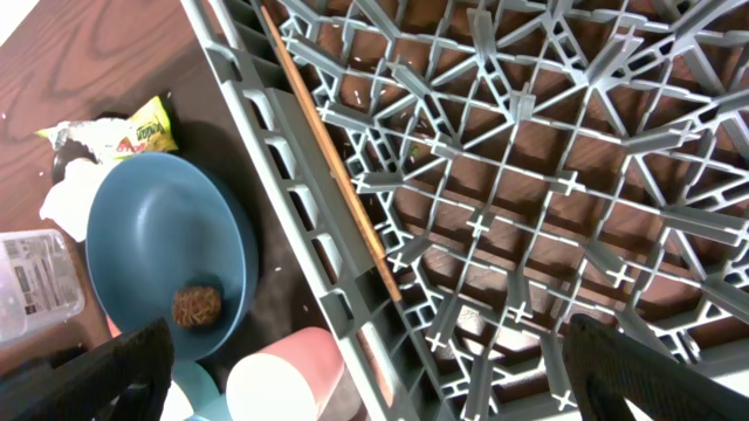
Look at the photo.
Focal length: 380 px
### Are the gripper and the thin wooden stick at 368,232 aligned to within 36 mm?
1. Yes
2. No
2

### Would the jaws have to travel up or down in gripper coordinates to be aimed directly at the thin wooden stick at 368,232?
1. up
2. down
2

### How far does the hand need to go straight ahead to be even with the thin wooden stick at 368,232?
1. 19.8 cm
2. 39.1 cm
1

